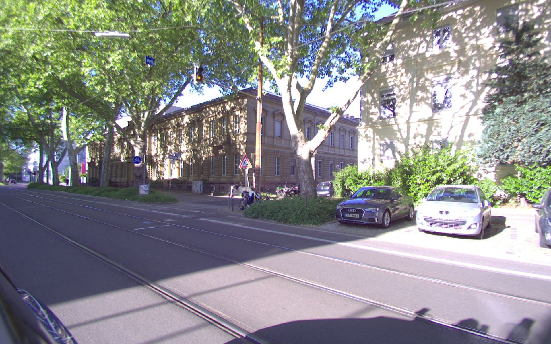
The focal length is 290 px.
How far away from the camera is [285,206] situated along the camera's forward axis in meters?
11.4

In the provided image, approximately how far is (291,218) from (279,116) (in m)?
23.6

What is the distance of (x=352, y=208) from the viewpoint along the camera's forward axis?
9.74 meters

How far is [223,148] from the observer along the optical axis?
31.0m

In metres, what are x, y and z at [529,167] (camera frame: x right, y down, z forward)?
(11.96, -0.17, 13.29)

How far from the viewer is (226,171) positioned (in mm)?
32350

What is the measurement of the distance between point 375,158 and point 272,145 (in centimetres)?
1366

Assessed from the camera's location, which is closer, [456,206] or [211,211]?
[456,206]

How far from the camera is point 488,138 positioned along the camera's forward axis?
45.2 ft

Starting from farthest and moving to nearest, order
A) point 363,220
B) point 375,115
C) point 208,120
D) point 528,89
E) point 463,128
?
point 208,120 → point 375,115 → point 463,128 → point 528,89 → point 363,220

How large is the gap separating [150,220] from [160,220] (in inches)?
17.7

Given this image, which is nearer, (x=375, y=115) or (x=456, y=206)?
(x=456, y=206)

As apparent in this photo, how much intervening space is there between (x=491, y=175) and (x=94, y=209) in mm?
22457

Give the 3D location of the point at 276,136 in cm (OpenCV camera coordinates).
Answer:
(63, -385, 3308)

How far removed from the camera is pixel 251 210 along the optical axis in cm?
1221

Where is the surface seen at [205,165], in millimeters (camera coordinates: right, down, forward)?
(-7887, -666, 34367)

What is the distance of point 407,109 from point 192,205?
1617 centimetres

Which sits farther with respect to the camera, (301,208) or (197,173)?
(197,173)

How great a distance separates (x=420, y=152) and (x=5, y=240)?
1826cm

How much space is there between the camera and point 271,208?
11791 mm

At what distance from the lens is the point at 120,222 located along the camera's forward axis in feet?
34.5

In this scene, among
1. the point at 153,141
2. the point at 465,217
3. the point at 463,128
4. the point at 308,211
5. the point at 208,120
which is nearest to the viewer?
the point at 465,217

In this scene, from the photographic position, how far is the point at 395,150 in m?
20.4
